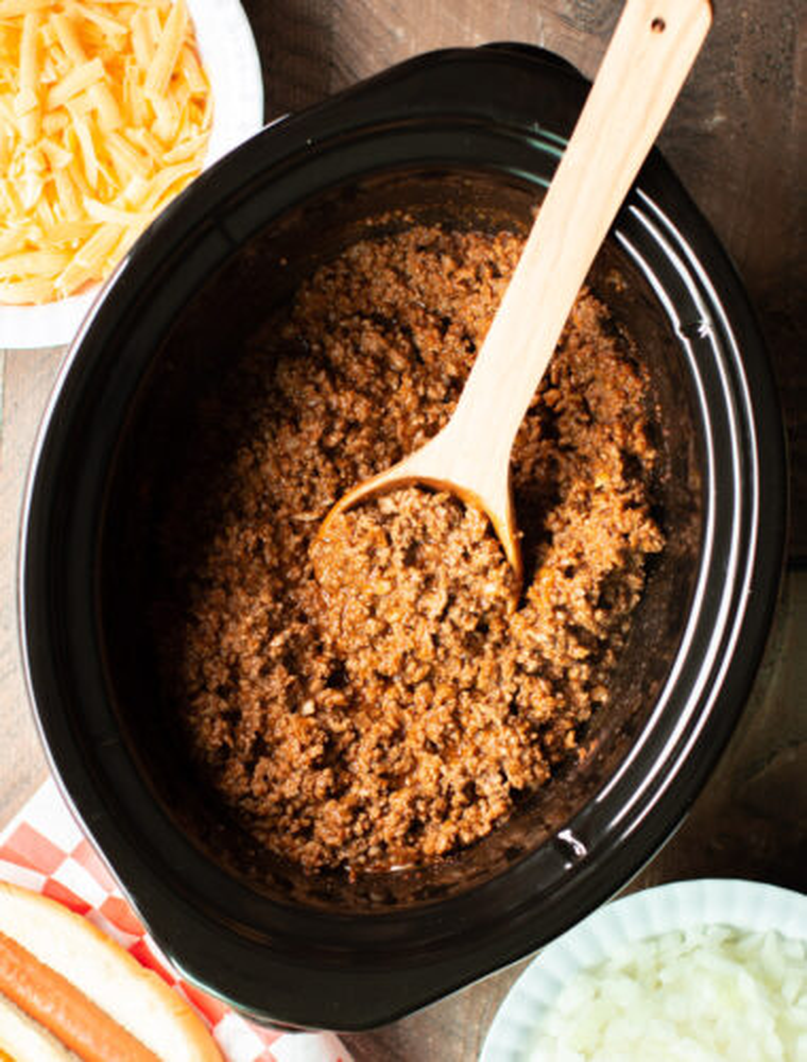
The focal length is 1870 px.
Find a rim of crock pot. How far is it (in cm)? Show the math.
Position in the image: (674, 782)
Edges: (190, 969), (767, 374)
Size in pixels = √((767 - 190)² + (969 - 374)²) = 829 px
Real size ≈ 27.8 cm
Distance = focal length · real size / size in pixels = 1870 · 27.8 / 829 = 62.7 cm
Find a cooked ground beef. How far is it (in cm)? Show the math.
Position in the image: (404, 572)
Edges: (334, 865), (474, 234)
Size in pixels = √((474 - 334)² + (865 - 234)²) = 646 px
Real size ≈ 23.8 cm
Distance = focal length · real size / size in pixels = 1870 · 23.8 / 646 = 68.9 cm
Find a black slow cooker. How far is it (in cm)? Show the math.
Position in the image: (124, 478)
Edges: (302, 1022), (481, 54)
Size in pixels = √((481 - 302)² + (1022 - 54)²) = 984 px
Real size ≈ 33.6 cm
Distance = focal length · real size / size in pixels = 1870 · 33.6 / 984 = 63.9 cm
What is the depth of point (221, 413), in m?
0.707
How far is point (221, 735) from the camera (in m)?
0.687
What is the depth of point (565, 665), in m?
0.683
